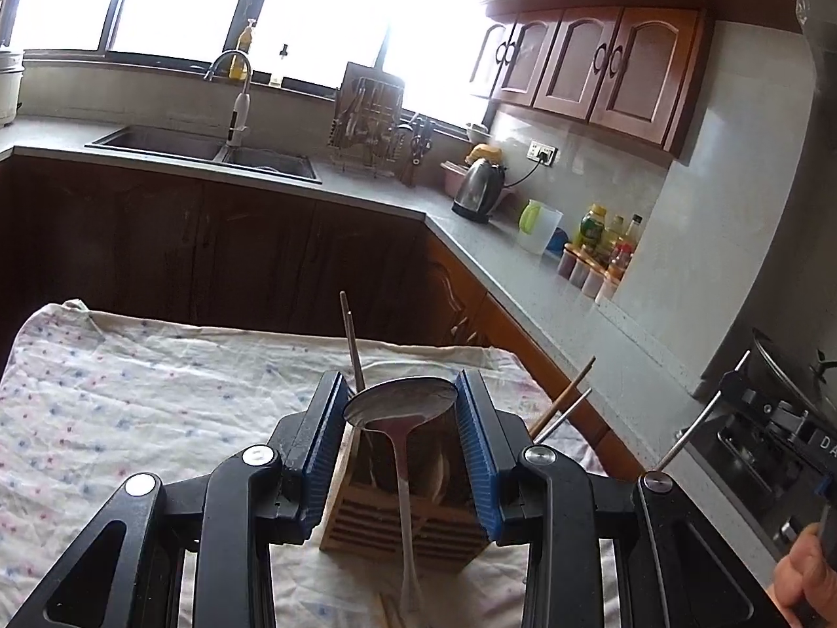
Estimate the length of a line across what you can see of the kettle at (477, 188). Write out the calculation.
True span ≈ 14.8 cm
Opposite edges: (461, 181), (498, 198)
Apparent span = √((498 - 461)² + (198 - 181)²) = 41 px
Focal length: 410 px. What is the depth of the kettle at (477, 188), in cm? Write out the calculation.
Distance = focal length · true span / apparent span = 410 · 14.8 / 41 = 148.0 cm
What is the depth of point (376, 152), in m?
1.572
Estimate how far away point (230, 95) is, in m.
1.429
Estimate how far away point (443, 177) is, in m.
1.775
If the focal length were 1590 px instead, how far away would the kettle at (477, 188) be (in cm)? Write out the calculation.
Distance = focal length · true span / apparent span = 1590 · 14.8 / 41 = 574.0 cm
